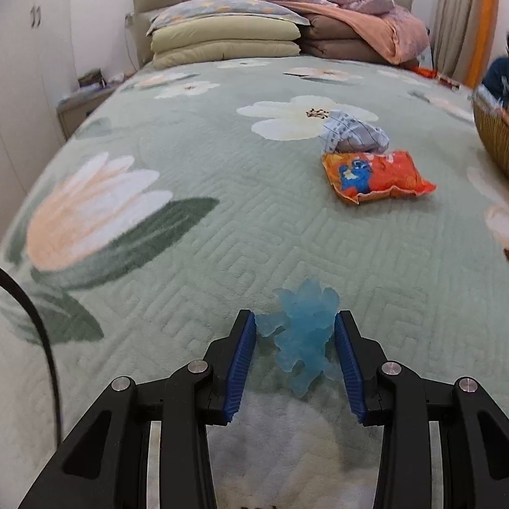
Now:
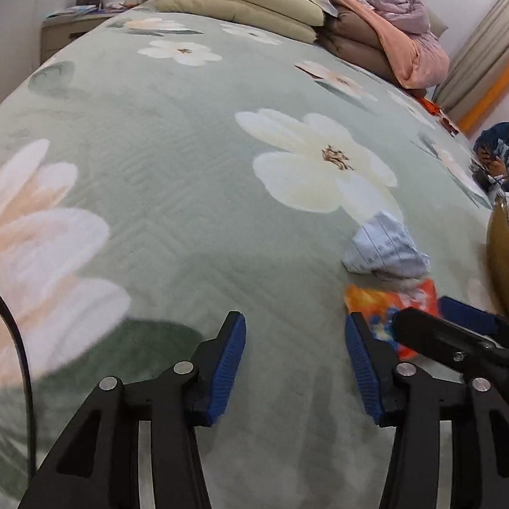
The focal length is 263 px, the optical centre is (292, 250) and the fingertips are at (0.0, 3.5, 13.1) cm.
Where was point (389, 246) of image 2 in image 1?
[340, 125]
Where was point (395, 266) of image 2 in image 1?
[351, 137]
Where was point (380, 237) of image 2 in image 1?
[334, 125]
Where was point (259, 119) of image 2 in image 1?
[255, 108]
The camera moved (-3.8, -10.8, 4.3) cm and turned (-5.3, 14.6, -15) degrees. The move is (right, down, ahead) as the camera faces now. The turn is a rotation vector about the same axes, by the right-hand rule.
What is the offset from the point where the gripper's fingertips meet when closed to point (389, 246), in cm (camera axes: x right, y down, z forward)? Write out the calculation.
Same point in image 1: (340, 125)
Lens distortion: too large to triangulate
Depth by eye ≈ 14.7 cm
Right of the camera ≈ 5.6 cm
Down from the camera ≈ -0.2 cm
From the fingertips = (right, down, depth) - fingertips = (5.6, -0.2, 14.7) - (0.0, 3.5, 13.1) = (5.6, -3.7, 1.6) cm
Between the fingers? no
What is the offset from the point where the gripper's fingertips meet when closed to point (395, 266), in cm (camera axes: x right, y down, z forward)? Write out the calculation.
Same point in image 1: (351, 137)
Lens distortion: large, but it mostly cancels out here
With the camera's turn undone = (351, 137) rotated by (5.3, -14.6, 15) degrees = (315, 123)
Disparity in y = 123 - 266 = -143 px
Pixels from centre = 123 - 250 = -127 px
Depth = (focal length × move down - pixels from centre × move ahead) / disparity = (263 × (-10.8) - (-127) × 4.3) / (-143) = (-2840.4 - (-546.1)) / (-143) = -2294.3 / (-143) = 16.0 cm
Right of the camera ≈ 6.6 cm
Down from the camera ≈ 1.0 cm
From the fingertips = (right, down, depth) - fingertips = (6.6, 1.0, 16.0) - (0.0, 3.5, 13.1) = (6.6, -2.5, 2.9) cm
Between the fingers? no
